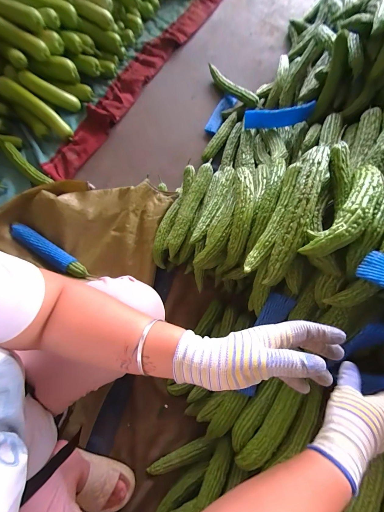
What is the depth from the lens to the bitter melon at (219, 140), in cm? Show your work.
Opposite edges: (237, 114), (202, 161)
True span across the line of sight: about 23.6 cm
Apparent span = sqrt((237 - 202)^2 + (161 - 114)^2) = 59 px
Focal length: about 240 px
Distance from the camera = focal length * true span / apparent span = 240 * 23.6 / 59 = 96.0 cm
